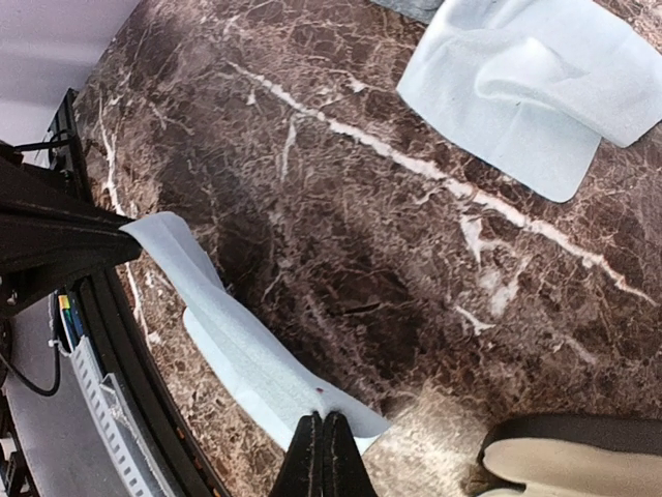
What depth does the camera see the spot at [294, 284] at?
It's 17.6 centimeters away.

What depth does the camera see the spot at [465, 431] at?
It's 12.9 centimeters away.

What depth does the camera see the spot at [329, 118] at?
It's 17.8 centimeters away.

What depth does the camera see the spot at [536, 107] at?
It's 12.8 centimeters away.

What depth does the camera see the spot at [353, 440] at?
It's 7.7 centimeters away.

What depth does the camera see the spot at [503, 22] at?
It's 13.3 centimeters away.

